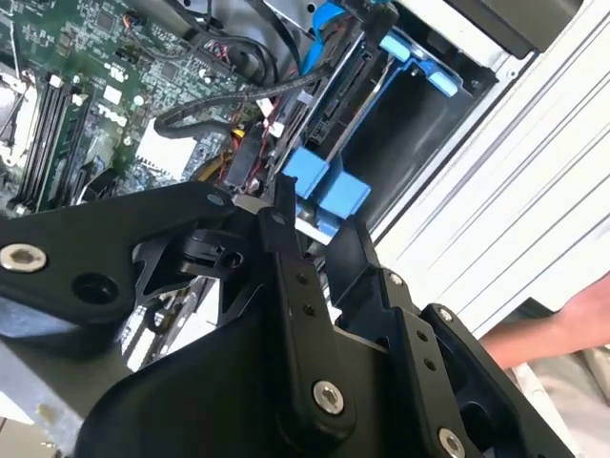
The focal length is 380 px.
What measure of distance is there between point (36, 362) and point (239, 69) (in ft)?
1.016

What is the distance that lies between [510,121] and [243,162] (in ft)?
0.811

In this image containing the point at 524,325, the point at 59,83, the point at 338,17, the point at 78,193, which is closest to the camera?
the point at 338,17

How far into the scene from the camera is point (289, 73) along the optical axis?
0.328 meters

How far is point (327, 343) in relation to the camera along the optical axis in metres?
0.076

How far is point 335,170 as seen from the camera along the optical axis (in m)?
0.233

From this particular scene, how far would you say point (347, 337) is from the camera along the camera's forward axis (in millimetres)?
91

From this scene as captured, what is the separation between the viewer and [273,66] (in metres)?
0.326

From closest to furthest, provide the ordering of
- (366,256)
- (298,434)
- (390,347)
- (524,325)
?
(298,434)
(390,347)
(366,256)
(524,325)

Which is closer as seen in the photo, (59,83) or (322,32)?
(322,32)

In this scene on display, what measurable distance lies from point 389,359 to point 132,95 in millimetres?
334

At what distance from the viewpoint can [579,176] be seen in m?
0.368

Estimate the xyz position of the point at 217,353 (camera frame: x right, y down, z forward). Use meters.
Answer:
(-0.017, 0.024, 0.072)

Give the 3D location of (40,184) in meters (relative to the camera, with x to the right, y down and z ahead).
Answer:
(-0.259, -0.042, 0.368)

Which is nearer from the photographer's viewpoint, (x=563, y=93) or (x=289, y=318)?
(x=289, y=318)

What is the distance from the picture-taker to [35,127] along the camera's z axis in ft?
1.136

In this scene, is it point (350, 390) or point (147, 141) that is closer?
point (350, 390)

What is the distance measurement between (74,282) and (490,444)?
0.097 metres

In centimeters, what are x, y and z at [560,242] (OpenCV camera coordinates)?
(28.2, 1.7, 40.9)

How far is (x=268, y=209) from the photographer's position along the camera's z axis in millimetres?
123

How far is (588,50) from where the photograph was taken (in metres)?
0.311

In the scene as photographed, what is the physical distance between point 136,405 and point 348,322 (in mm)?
78

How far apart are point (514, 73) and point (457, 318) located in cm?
13.0
